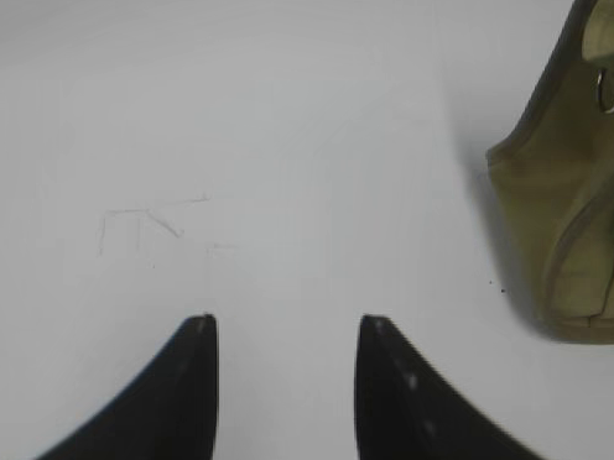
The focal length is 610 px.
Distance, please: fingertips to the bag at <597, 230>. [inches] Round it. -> Looks like 7 in.
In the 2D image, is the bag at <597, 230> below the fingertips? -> No.
